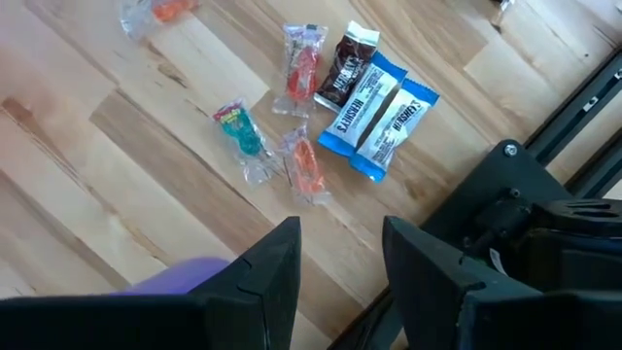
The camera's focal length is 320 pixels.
Q1. How far is the brown-wrapped candy at (355, 52) from the end effector fingertips?
A1. Around 20.1 cm, I'd say.

